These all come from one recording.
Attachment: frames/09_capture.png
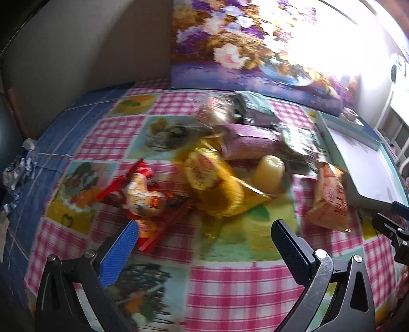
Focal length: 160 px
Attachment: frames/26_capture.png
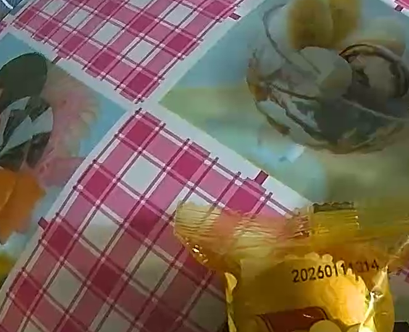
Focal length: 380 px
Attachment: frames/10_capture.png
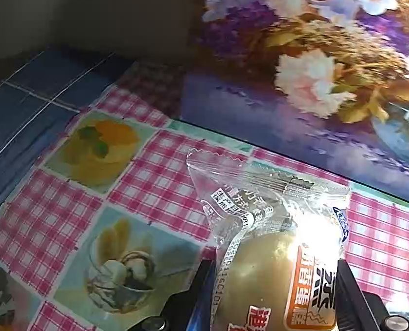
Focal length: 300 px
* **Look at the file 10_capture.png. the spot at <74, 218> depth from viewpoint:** 31.0 centimeters
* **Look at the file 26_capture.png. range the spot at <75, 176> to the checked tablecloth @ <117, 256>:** 4.0 centimeters
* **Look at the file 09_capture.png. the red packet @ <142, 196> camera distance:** 13.5 centimeters
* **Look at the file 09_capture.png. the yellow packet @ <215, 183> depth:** 13.7 centimeters
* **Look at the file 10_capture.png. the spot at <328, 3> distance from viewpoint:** 25.1 centimeters
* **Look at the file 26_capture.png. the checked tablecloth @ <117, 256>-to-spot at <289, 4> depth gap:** 3.8 centimeters
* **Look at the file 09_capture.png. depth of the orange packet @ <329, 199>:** 13.5 centimeters
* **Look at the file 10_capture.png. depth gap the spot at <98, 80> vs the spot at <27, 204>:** 16.4 centimeters
